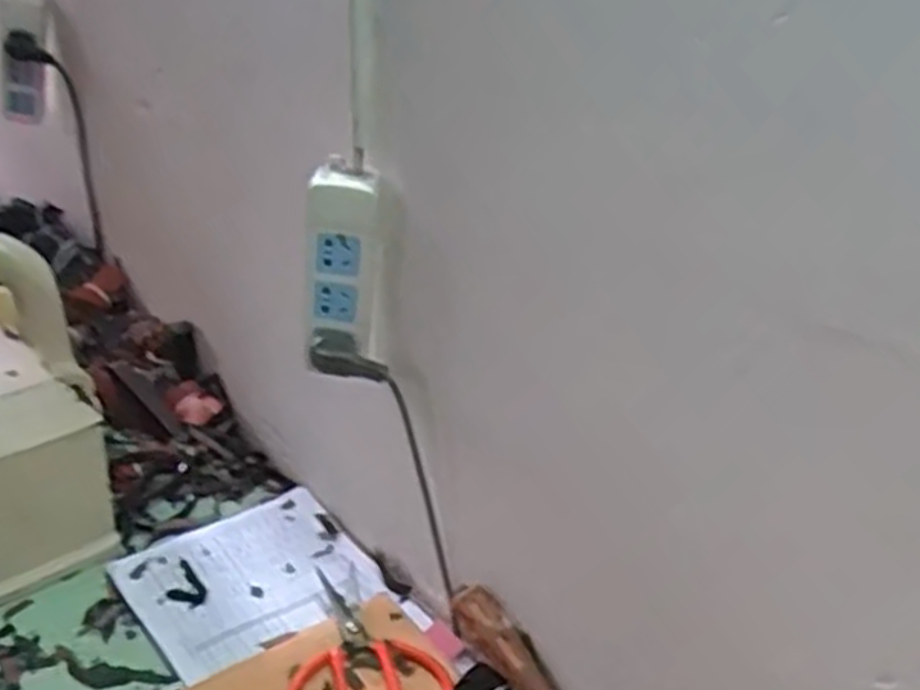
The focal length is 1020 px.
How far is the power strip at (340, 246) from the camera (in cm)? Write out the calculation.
Endpoints: (360, 170), (360, 354)
Actual span: about 14.4 cm
Apparent span = 354 - 170 = 184 px
Depth = focal length * actual span / apparent span = 1020 * 14.4 / 184 = 79.8 cm
